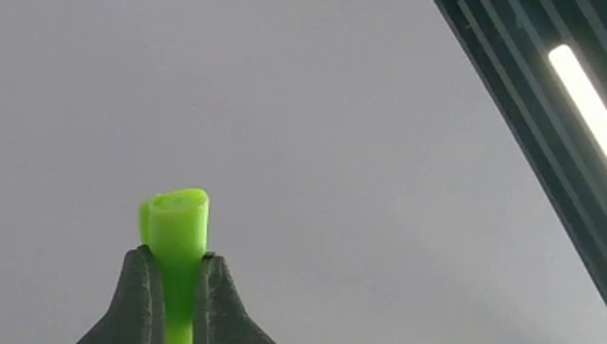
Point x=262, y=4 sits 91.2 centimetres from the camera.
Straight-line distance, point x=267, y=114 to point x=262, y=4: 14.5 centimetres.
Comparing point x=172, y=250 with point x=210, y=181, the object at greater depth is point x=210, y=181.
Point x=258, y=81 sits 89.6 centimetres from the camera.
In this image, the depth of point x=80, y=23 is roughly 86.7 centimetres.
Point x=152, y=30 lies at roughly 88.3 centimetres from the camera.
